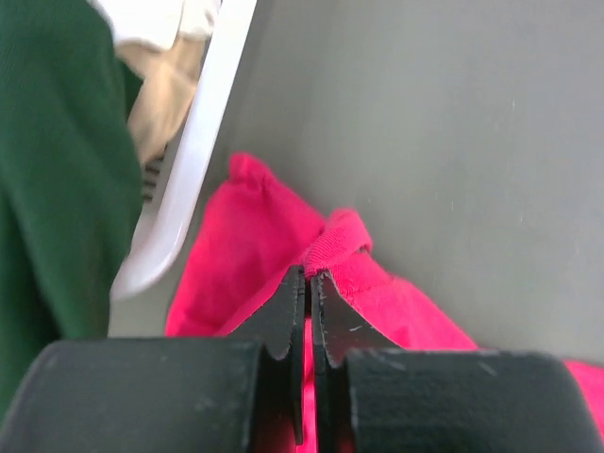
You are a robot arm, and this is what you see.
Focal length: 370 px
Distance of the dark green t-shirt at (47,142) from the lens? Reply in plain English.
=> Measured from the camera, the dark green t-shirt at (47,142) is 12.5 centimetres away.
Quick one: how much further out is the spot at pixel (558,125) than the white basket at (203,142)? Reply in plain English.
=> Along the optical axis, the spot at pixel (558,125) is offset behind the white basket at (203,142) by 12.6 centimetres.
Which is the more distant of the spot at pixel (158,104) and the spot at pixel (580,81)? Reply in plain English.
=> Given the spot at pixel (158,104) and the spot at pixel (580,81), the farther one from the lens is the spot at pixel (580,81).
